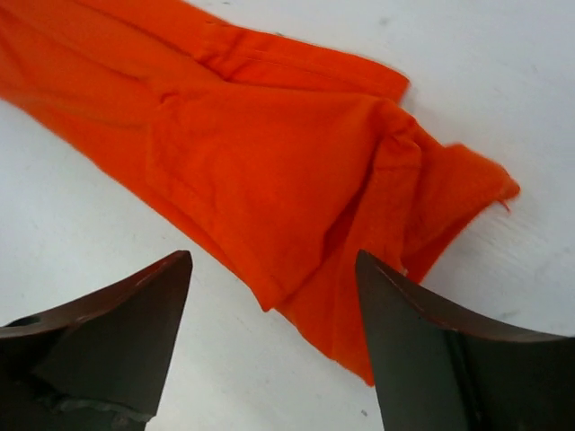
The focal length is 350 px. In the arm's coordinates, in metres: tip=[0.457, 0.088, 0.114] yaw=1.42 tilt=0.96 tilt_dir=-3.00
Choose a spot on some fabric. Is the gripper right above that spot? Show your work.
Fabric: at (274, 145)
Going straight down, the gripper lands at: (322, 249)
Offset right in the image ≈ -0.038 m
Offset up in the image ≈ 0.069 m
Image right, in the arm's axes = (cos(yaw), sin(yaw)) = (cos(1.42), sin(1.42)) = (0.150, 0.989)
Image up, in the arm's axes = (-sin(yaw), cos(yaw)) = (-0.989, 0.150)
Move = offset right × image right + offset up × image up = -0.038 × (0.150, 0.989) + 0.069 × (-0.989, 0.150) = (-0.074, -0.027) m
Goal = tip + move = (0.457, 0.088) + (-0.074, -0.027) = (0.383, 0.061) m
Distance to move = √((-0.074)² + (-0.027)²) = 0.079 m
Lined up (within 0.02 m)? 0.079 ≥ 0.02, so no
